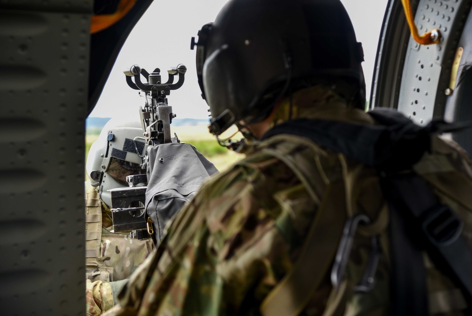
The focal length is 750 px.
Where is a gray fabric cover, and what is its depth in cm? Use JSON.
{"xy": [172, 180], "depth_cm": 185.1}
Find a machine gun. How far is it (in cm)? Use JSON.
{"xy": [153, 136], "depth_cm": 200.3}
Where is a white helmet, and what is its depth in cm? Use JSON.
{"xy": [116, 156], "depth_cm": 240.9}
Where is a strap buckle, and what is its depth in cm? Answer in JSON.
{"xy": [442, 225], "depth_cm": 109.1}
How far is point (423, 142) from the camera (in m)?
1.092
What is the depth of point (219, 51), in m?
1.269
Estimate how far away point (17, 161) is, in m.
1.188
